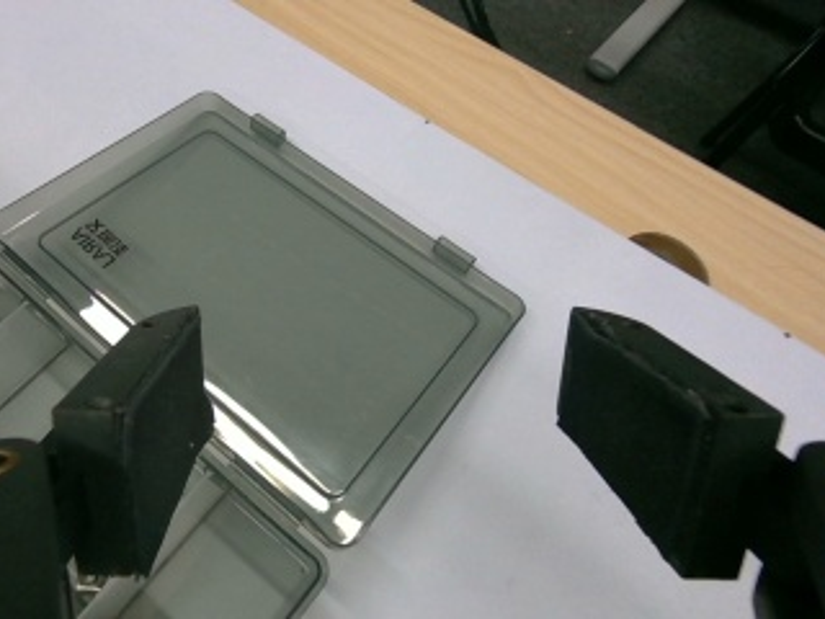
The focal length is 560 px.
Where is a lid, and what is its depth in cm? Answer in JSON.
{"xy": [199, 217], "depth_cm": 27.1}
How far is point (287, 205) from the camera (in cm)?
27.9
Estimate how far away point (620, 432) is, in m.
0.085
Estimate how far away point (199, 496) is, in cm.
22.0
